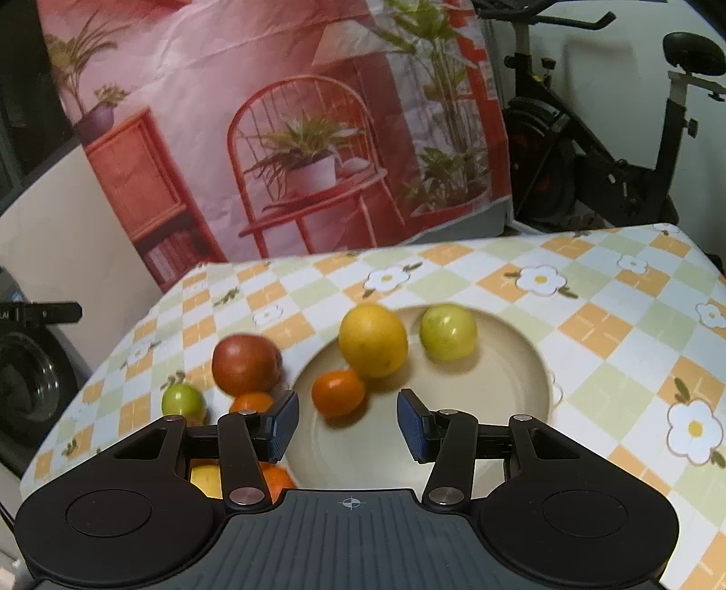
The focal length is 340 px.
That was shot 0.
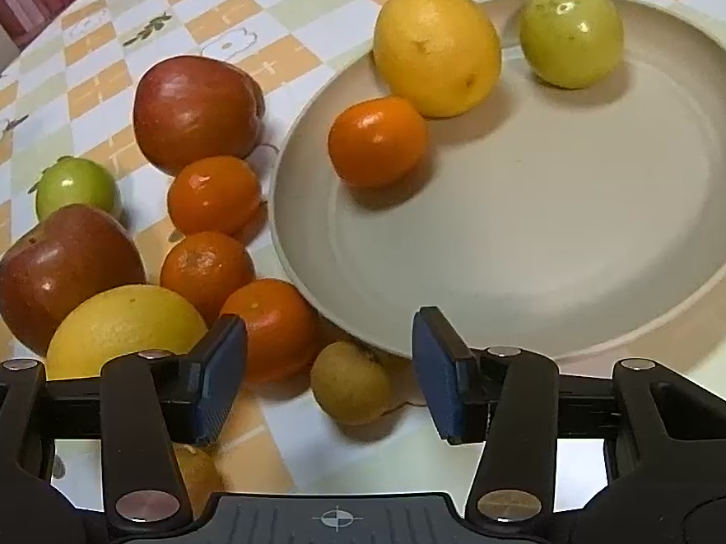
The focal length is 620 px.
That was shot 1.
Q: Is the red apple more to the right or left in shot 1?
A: left
